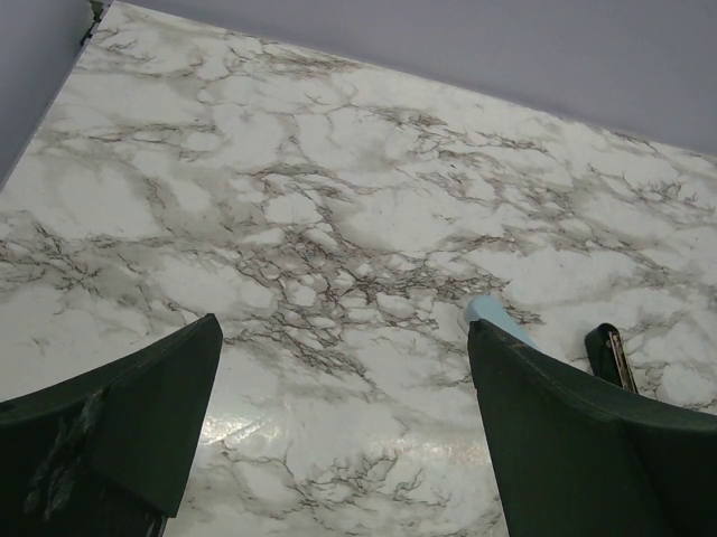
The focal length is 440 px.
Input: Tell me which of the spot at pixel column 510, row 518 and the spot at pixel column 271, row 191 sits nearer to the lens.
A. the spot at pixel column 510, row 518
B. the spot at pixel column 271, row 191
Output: A.
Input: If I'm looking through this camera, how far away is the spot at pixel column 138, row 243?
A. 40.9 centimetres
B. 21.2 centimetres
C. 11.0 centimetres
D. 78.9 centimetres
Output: A.
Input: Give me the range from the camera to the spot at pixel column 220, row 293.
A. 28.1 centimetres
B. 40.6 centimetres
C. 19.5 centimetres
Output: B.
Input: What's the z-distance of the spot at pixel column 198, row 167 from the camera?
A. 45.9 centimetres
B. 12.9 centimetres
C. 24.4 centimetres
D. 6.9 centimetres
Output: A.
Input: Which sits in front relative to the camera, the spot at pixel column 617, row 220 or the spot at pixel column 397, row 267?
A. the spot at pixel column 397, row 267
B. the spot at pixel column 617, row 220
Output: A.
